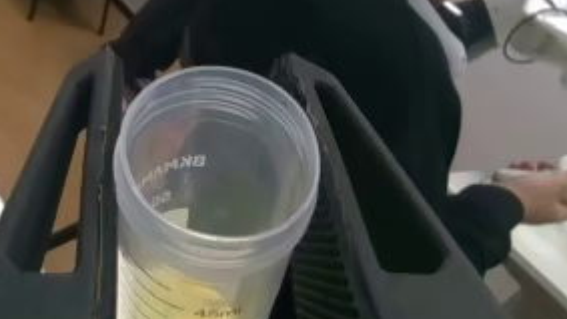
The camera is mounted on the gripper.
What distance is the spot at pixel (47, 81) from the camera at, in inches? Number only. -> 84.6
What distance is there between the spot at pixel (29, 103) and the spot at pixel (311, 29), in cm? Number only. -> 153.2
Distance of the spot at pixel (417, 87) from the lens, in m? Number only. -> 0.641
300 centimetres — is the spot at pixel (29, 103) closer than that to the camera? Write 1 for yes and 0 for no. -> 1
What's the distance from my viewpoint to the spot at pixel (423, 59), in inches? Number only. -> 25.8
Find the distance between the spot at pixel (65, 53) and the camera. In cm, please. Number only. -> 241.6
